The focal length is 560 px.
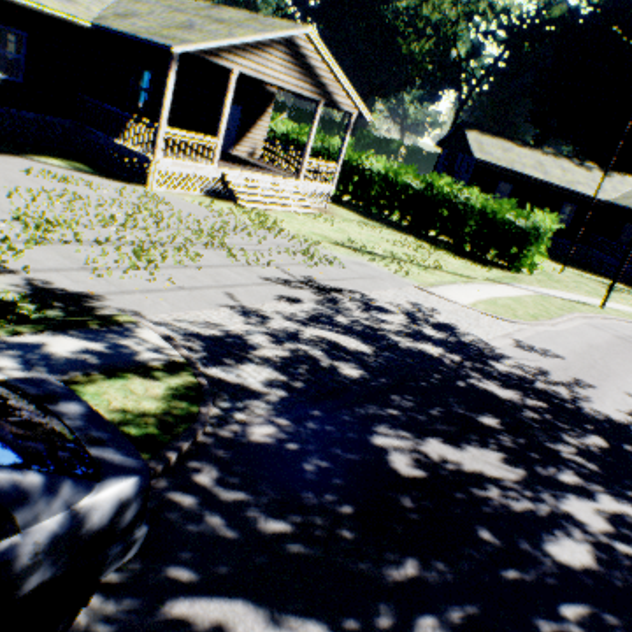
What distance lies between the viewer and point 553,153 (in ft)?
139

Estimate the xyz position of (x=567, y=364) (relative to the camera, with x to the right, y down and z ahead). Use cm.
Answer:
(653, 126, 1415)

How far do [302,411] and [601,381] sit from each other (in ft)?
30.0

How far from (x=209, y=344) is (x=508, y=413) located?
215 inches

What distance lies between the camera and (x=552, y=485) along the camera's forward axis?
26.3 ft

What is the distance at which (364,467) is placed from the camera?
7.12 metres

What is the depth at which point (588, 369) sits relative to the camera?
46.8 feet

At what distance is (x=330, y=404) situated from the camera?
27.8 feet

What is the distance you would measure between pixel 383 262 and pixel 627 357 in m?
8.32

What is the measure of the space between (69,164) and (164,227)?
266 inches

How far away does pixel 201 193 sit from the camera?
21.1 meters

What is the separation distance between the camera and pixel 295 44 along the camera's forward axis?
21.5 m

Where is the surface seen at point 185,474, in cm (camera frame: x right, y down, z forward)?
(-139, 171, 607)

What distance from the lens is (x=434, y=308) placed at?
15.4 metres

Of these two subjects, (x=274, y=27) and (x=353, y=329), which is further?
(x=274, y=27)

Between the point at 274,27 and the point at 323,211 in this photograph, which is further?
the point at 323,211

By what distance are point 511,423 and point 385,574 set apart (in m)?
5.10

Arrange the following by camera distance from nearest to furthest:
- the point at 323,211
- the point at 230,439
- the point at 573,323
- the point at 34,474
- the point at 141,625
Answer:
the point at 34,474 < the point at 141,625 < the point at 230,439 < the point at 573,323 < the point at 323,211

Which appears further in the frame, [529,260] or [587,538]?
[529,260]

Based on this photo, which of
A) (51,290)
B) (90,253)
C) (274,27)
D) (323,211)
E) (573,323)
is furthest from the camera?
(323,211)

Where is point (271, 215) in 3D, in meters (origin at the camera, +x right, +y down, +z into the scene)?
(-1.64, -3.80, 21.51)

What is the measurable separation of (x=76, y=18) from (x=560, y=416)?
19004 mm

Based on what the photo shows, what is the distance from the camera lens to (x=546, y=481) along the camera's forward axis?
8080 millimetres
